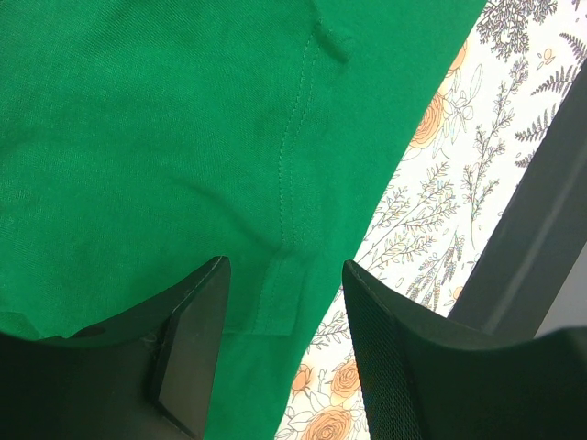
The z-distance from the camera to the green cloth seen at column 178, row 133 is 13.9 cm.
With respect to the fingers, the green cloth seen at column 178, row 133 is located on the left.
